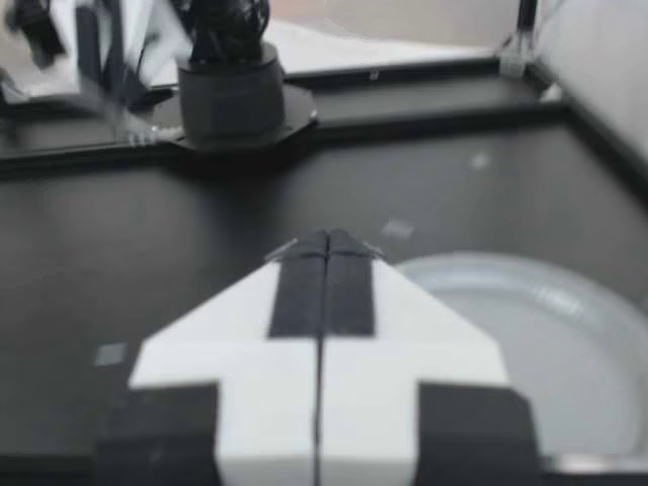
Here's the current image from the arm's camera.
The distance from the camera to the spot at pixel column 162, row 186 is 73.9 cm.
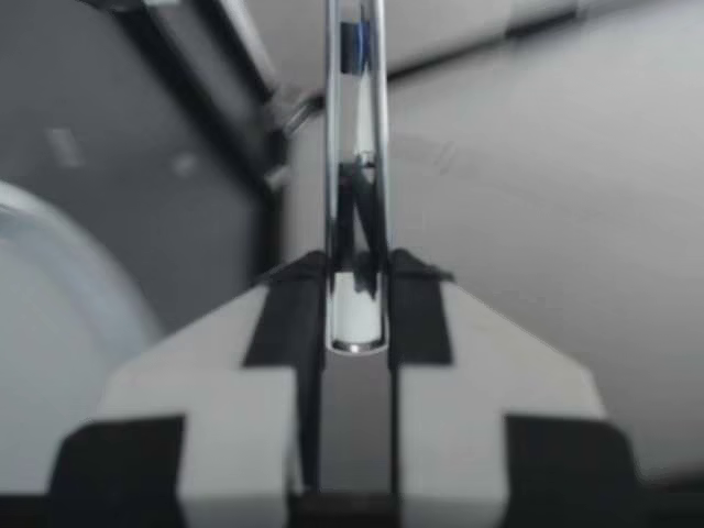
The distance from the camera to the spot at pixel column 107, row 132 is 55.6 cm.
